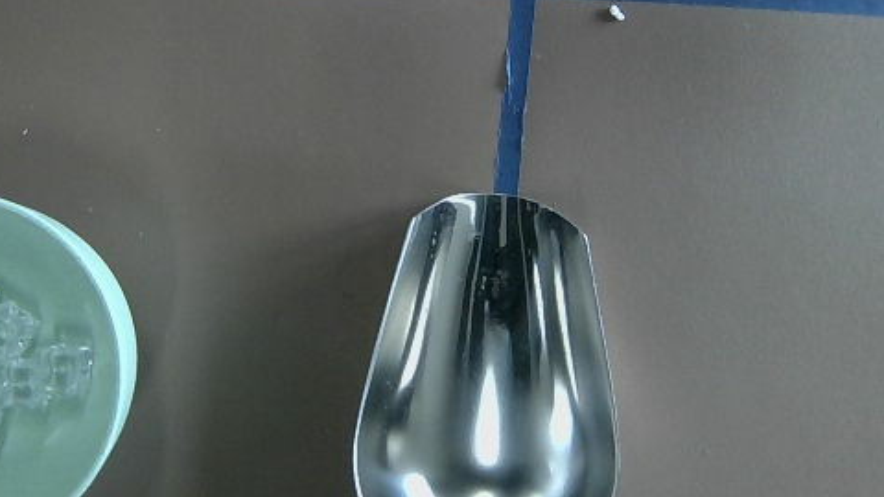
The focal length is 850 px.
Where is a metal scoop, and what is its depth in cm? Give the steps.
Location: (487, 457)
Opposite edges: (363, 396), (612, 396)
Size in the image = 612 − 363 = 249 px
Actual size ≈ 9.5 cm
Distance from the camera = focal length × actual size ÷ size in the image = 850 × 9.5 ÷ 249 = 32.4 cm
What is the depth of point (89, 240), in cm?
37.6
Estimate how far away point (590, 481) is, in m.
0.318
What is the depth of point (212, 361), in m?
0.368
